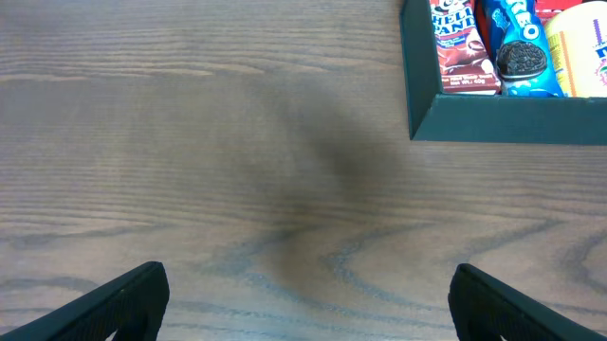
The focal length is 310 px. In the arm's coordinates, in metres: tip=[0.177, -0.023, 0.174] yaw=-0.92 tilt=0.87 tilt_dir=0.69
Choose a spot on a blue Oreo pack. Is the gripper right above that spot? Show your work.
Blue Oreo pack: at (519, 46)
Spot straight below the gripper: (312, 295)
Offset right in the image ≈ 0.184 m
Offset up in the image ≈ 0.204 m
Image right, in the arm's axes = (cos(yaw), sin(yaw)) = (cos(-0.92), sin(-0.92)) = (0.606, -0.796)
Image up, in the arm's axes = (-sin(yaw), cos(yaw)) = (0.796, 0.606)
Move = offset right × image right + offset up × image up = 0.184 × (0.606, -0.796) + 0.204 × (0.796, 0.606) = (0.274, -0.023) m
Goal = tip + move = (0.177, -0.023) + (0.274, -0.023) = (0.451, -0.046) m
Distance to move = √(0.274² + (-0.023)²) = 0.275 m
Lined up (within 0.02 m)? 0.275 ≥ 0.02, so no
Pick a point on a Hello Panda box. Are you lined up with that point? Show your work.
Hello Panda box: at (469, 77)
Spot straight below the gripper: (312, 295)
Offset right in the image ≈ 0.145 m
Offset up in the image ≈ 0.187 m
Image right, in the arm's axes = (cos(yaw), sin(yaw)) = (cos(-0.92), sin(-0.92)) = (0.606, -0.796)
Image up, in the arm's axes = (-sin(yaw), cos(yaw)) = (0.796, 0.606)
Move = offset right × image right + offset up × image up = 0.145 × (0.606, -0.796) + 0.187 × (0.796, 0.606) = (0.237, -0.002) m
Goal = tip + move = (0.177, -0.023) + (0.237, -0.002) = (0.414, -0.025) m
Distance to move = √(0.237² + (-0.002)²) = 0.237 m
Lined up (within 0.02 m)? 0.237 ≥ 0.02, so no
